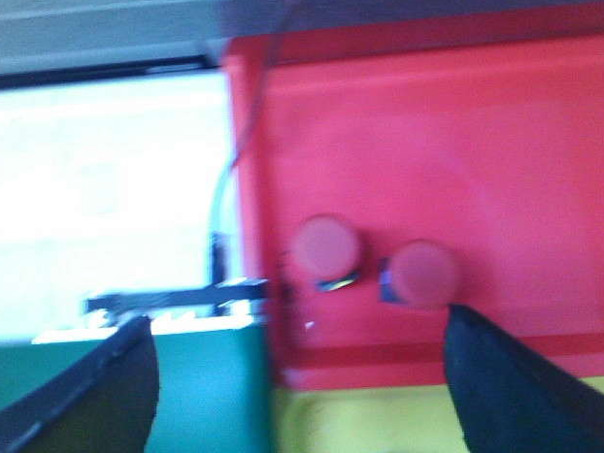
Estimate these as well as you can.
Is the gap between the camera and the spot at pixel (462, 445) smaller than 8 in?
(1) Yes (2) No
2
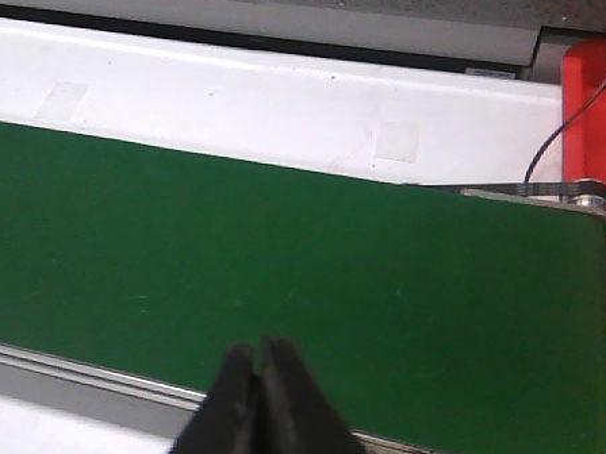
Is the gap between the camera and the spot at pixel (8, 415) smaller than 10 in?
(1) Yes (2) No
2
